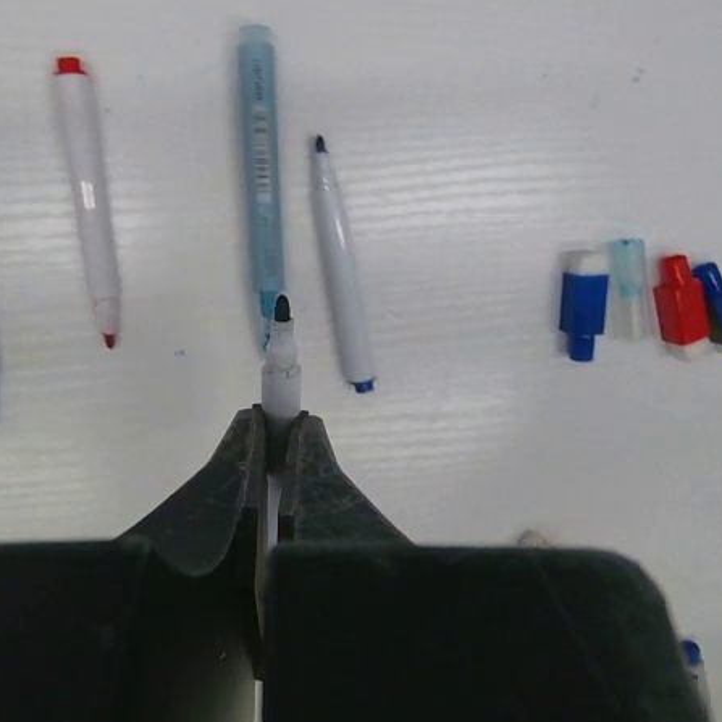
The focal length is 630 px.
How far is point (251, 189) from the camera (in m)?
0.20
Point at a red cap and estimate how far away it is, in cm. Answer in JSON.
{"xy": [68, 63], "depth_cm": 18.3}
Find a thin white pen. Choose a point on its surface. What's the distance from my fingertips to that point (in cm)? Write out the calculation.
Where the fingertips would meet: pixel (283, 423), depth ~ 14.9 cm
Thin white pen: pixel (330, 209), depth ~ 20.9 cm
Ahead = object depth - fingertip depth = 20.9 - 14.9 = 6.0 cm
Right of the fingertips ~ 1.3 cm
Down from the fingertips ~ -6.4 cm
Distance = sqrt(ahead**2 + right**2 + down**2) = sqrt(6.0**2 + 1.3**2 + (-6.4)**2) = 8.9 cm
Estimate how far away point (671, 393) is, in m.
0.26
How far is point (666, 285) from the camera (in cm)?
23.9
